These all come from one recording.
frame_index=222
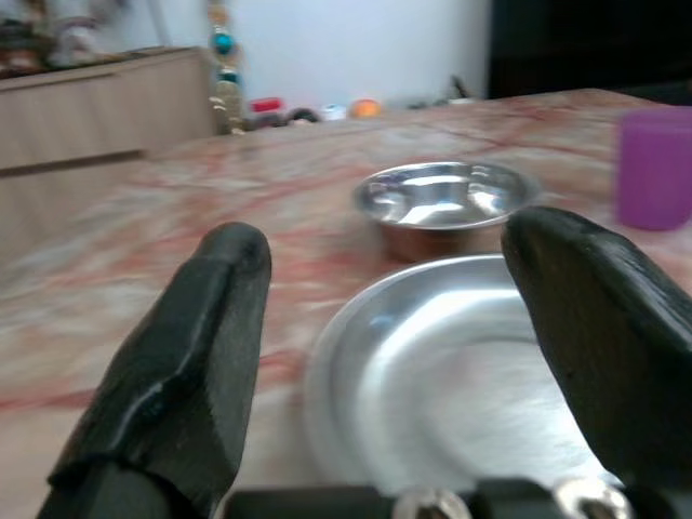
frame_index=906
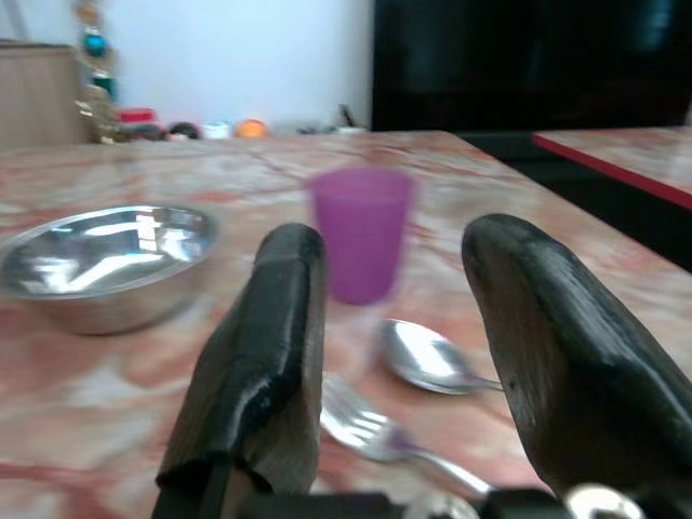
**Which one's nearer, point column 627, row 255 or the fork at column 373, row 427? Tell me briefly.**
The nearer one is the fork at column 373, row 427.

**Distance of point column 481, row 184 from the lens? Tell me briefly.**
The depth is 599 millimeters.

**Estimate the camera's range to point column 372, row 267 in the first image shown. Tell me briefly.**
Looks like 334 millimeters.

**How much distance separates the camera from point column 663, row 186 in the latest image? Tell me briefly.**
I'd say 637 millimeters.

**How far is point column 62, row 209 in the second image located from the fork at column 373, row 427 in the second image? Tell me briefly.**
roughly 464 millimeters

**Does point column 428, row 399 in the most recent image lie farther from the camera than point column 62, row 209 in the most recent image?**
No

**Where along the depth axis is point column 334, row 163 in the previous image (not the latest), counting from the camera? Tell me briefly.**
633 millimeters.

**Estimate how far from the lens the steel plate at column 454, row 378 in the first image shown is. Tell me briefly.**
Somewhere near 221 millimeters.

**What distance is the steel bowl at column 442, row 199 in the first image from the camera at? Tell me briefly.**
379 millimeters, roughly.

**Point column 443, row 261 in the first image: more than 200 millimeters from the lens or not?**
Yes

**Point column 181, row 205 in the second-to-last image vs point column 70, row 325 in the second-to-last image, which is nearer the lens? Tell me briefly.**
It's point column 70, row 325 in the second-to-last image.

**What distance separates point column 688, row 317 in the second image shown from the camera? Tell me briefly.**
About 301 millimeters.

